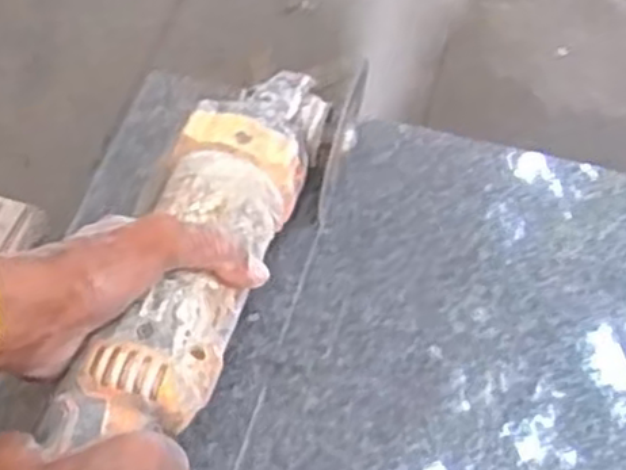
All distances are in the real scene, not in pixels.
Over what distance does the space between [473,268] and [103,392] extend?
23.8 centimetres

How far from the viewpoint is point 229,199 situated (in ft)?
1.637

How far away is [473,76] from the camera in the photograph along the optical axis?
850mm

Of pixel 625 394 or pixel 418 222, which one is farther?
pixel 418 222

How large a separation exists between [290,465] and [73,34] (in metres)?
0.530

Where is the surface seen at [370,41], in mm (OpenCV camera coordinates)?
(53, -177, 859)

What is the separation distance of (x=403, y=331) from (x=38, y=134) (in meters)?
0.433

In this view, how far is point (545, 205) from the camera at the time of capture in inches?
22.91

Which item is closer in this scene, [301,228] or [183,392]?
[183,392]

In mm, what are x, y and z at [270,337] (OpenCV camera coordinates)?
(-25, 59, 539)

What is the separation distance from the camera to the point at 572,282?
550 millimetres

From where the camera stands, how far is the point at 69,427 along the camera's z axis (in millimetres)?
426

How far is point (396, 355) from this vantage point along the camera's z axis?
0.532 m

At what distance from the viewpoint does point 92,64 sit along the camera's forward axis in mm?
860

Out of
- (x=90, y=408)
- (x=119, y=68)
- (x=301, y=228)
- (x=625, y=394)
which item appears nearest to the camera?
(x=90, y=408)

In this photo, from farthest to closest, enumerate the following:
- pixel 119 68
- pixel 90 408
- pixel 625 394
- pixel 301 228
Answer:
pixel 119 68, pixel 301 228, pixel 625 394, pixel 90 408

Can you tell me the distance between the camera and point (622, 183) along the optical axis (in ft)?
1.921

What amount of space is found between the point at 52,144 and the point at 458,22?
0.385m

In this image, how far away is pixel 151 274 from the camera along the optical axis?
445 millimetres

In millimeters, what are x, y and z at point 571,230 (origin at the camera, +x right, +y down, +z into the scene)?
(158, -2, 569)

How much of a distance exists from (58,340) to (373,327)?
0.613 feet

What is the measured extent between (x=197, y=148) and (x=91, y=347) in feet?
0.433

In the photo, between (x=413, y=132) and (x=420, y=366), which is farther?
(x=413, y=132)
